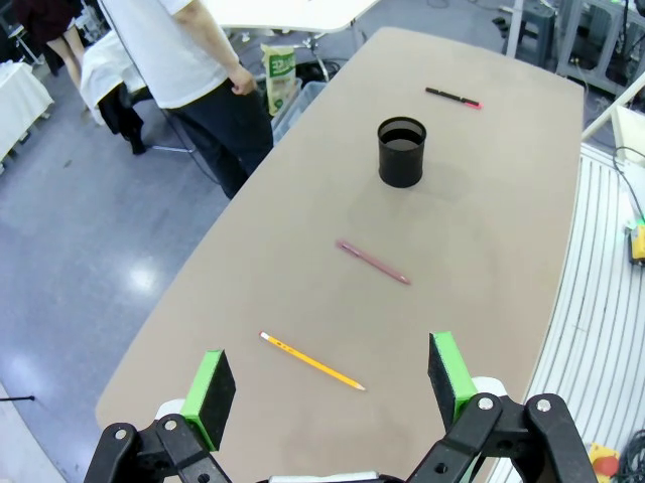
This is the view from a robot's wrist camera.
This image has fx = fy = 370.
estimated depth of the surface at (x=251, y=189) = 0.697 metres.
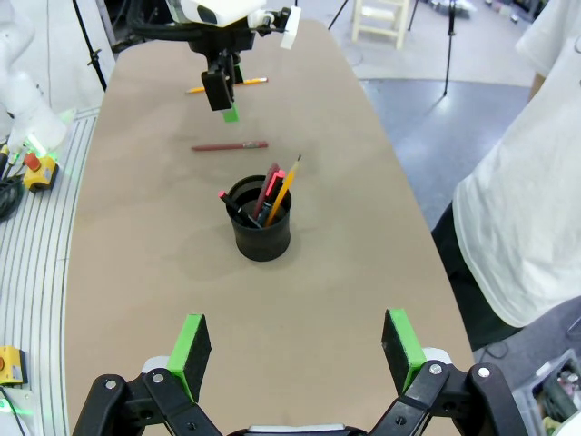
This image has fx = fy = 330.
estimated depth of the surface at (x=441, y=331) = 0.426 metres.
